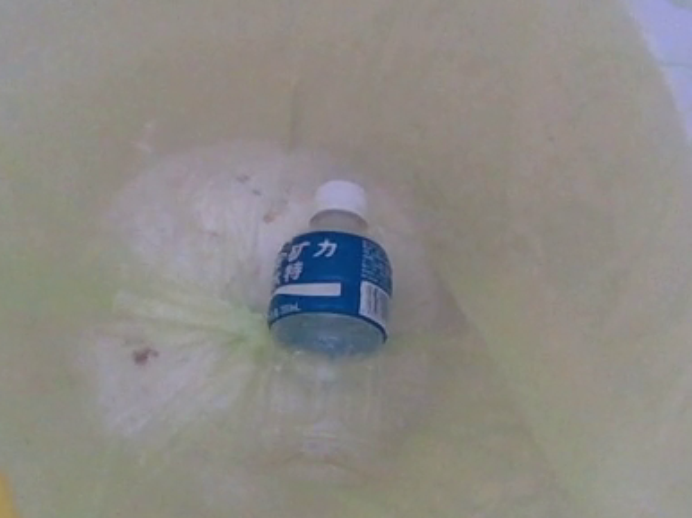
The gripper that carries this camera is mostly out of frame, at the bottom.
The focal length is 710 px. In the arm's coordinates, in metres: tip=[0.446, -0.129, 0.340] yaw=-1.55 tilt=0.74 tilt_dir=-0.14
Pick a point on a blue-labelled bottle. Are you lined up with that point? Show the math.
Blue-labelled bottle: pixel (328, 307)
Going straight down, the gripper lands at: (281, 456)
Error right in the picture ~ 0.020 m
Error up in the picture ~ 0.073 m
Picture right, in the arm's axes = (cos(yaw), sin(yaw)) = (cos(-1.55), sin(-1.55)) = (0.021, -1.000)
Picture up, in the arm's axes = (-sin(yaw), cos(yaw)) = (1.000, 0.021)
Move = error right * picture right + error up * picture up = 0.020 * (0.021, -1.000) + 0.073 * (1.000, 0.021) = (0.073, -0.018) m
New position = tip + move = (0.446, -0.129) + (0.073, -0.018) = (0.519, -0.147) m
Length of the move = sqrt(0.073**2 + (-0.018)**2) = 0.075 m
Lined up (within 0.02 m)? 0.075 >= 0.02, so no
